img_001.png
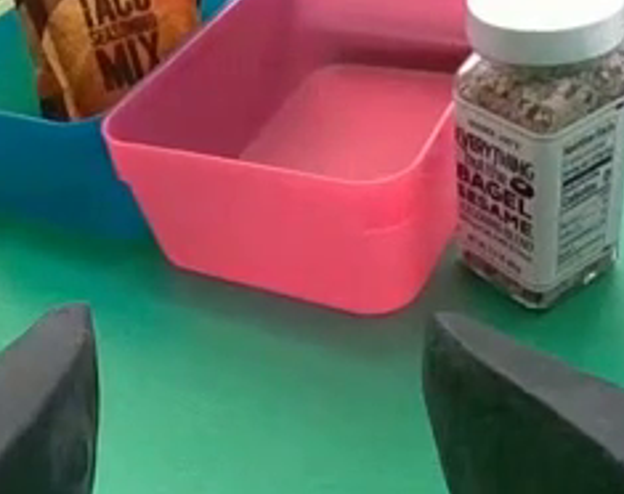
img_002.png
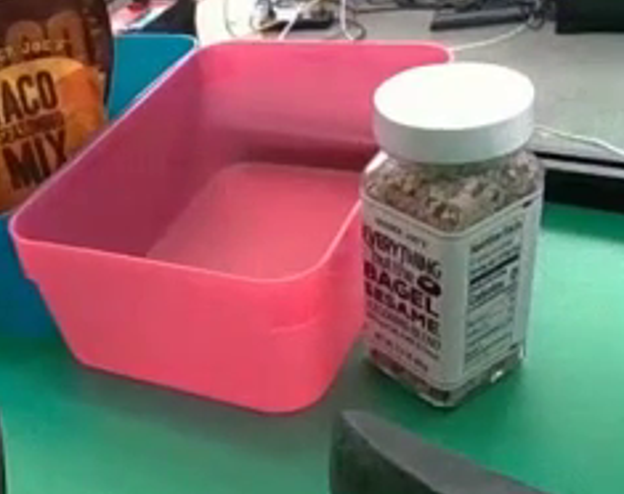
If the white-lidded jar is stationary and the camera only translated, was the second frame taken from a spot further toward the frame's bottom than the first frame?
No.
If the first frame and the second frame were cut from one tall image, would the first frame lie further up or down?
Down.
